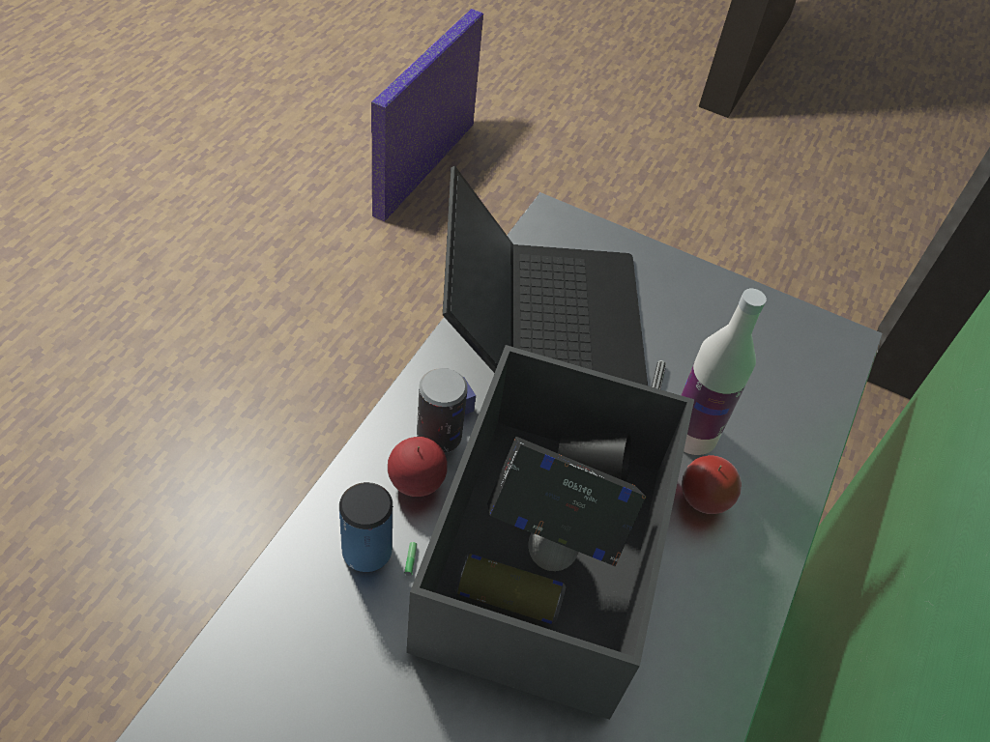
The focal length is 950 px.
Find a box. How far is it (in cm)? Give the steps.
Position in the image: (566, 501)
Opposite edges: (500, 474), (631, 529)
Size in pixels = √((631 - 500)² + (529 - 474)²) = 142 px
True size ≈ 17.4 cm
Distance = focal length × true size / size in pixels = 950 × 17.4 / 142 = 116.4 cm
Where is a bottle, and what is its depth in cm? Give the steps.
Position in the image: (721, 375)
Opposite edges: (696, 359), (746, 383)
Size in pixels = √((746 - 696)² + (383 - 359)²) = 55 px
True size ≈ 7.4 cm
Distance = focal length × true size / size in pixels = 950 × 7.4 / 55 = 127.8 cm
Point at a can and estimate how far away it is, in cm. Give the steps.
Position in the image: (442, 408)
Opposite edges: (437, 444), (445, 368)
Size in pixels = √((445 - 437)² + (444 - 368)²) = 76 px
True size ≈ 11.0 cm
Distance = focal length × true size / size in pixels = 950 × 11.0 / 76 = 137.5 cm
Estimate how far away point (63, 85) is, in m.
2.854
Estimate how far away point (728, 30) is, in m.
2.867
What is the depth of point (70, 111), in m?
2.782
